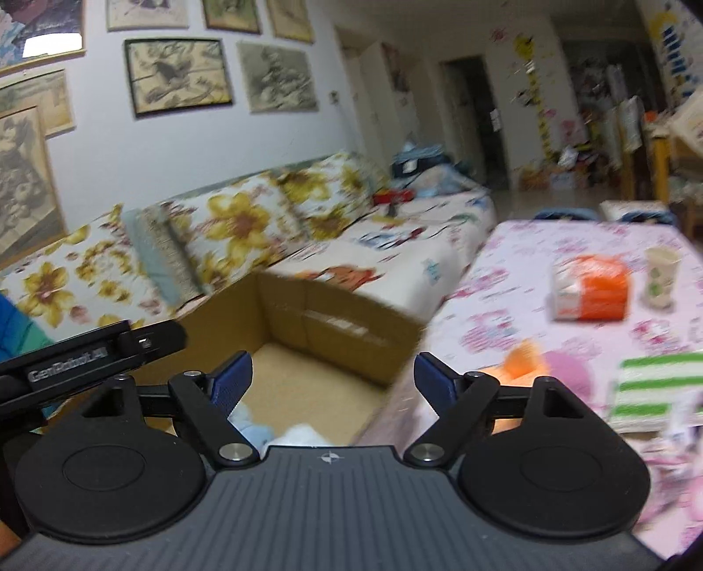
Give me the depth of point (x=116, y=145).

around 0.930 meters

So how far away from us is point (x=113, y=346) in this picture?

around 0.118 meters

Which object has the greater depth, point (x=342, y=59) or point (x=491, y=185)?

point (x=491, y=185)

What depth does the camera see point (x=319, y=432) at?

around 0.272 meters

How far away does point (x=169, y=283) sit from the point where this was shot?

around 0.989 meters

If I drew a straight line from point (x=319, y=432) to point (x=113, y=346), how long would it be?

around 0.207 meters

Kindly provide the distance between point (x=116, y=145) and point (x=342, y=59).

around 1.745 meters

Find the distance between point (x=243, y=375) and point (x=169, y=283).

around 1.011 meters

